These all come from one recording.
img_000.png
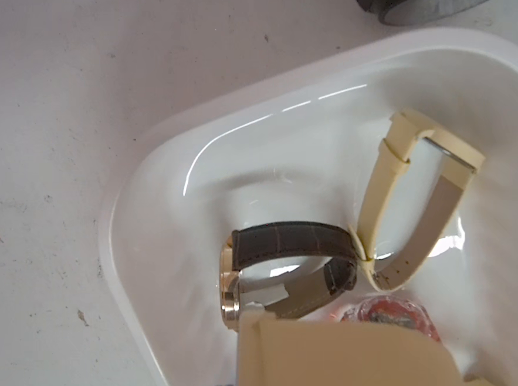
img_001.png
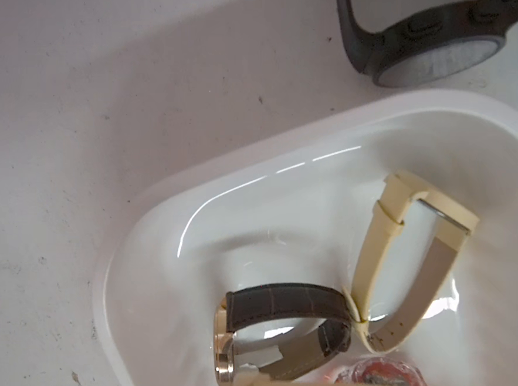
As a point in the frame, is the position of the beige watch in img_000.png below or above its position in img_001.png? above
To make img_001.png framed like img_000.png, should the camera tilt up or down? down
